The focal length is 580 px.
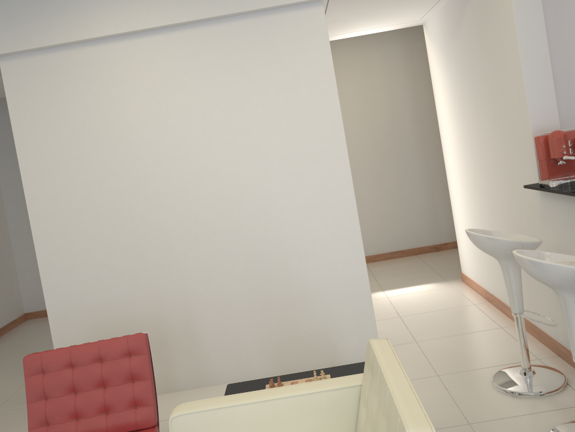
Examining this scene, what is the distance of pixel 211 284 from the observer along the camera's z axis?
14.7 ft

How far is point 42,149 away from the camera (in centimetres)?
438

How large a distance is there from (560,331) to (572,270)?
1521 millimetres

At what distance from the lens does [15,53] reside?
4.29m

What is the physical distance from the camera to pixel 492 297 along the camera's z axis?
530 centimetres

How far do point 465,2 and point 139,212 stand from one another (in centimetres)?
308

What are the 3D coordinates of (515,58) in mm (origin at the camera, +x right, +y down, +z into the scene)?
(1529, -1055, 3818)

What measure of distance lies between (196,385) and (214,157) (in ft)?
5.83

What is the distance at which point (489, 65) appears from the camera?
14.1 feet

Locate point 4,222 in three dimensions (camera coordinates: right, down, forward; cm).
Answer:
(-383, 9, 784)

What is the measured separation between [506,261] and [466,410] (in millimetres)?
918

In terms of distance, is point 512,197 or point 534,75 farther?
point 512,197

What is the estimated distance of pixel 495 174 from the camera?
463 cm

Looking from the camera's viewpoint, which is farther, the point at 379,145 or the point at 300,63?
the point at 379,145

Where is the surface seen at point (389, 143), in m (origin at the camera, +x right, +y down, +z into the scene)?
(1.38, -0.98, 7.77)

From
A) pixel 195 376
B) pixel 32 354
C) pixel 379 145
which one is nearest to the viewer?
pixel 32 354

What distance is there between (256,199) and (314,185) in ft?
1.49

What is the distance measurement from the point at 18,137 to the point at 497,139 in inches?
145

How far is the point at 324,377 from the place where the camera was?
319 centimetres

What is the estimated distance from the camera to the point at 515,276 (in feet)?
11.9

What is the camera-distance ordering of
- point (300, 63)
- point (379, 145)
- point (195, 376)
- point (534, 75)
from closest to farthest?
point (534, 75) < point (300, 63) < point (195, 376) < point (379, 145)

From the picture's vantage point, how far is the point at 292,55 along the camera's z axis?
14.1 ft

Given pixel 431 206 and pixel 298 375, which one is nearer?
pixel 298 375
